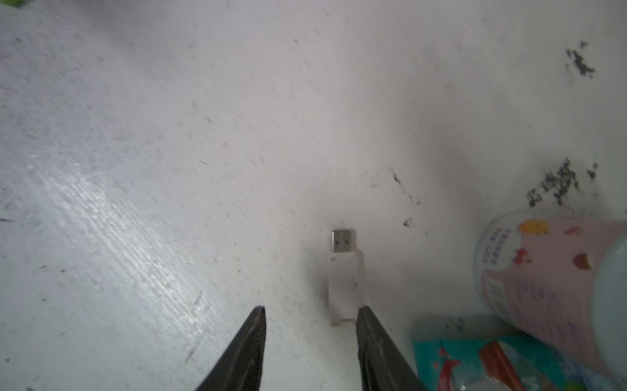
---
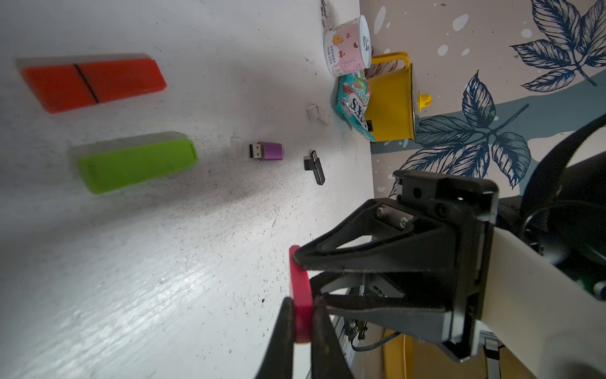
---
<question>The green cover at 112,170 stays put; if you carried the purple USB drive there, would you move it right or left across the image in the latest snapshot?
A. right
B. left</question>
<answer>B. left</answer>
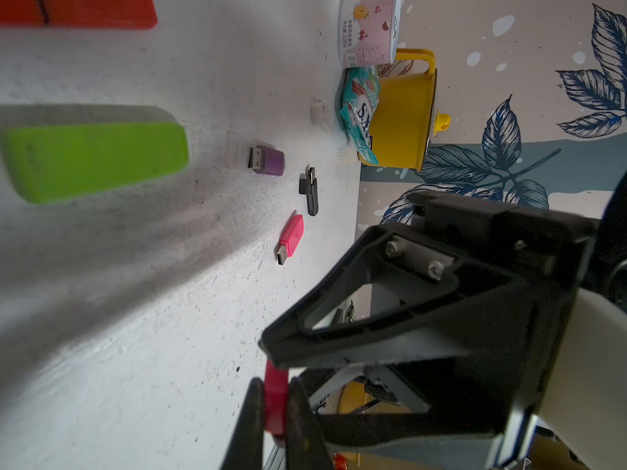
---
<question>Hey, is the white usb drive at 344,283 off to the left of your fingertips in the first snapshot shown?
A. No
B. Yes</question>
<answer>A. No</answer>
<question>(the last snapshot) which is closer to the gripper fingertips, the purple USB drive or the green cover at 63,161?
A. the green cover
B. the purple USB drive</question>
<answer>A. the green cover</answer>
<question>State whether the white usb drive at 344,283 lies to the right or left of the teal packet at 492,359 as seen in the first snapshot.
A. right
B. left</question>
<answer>B. left</answer>
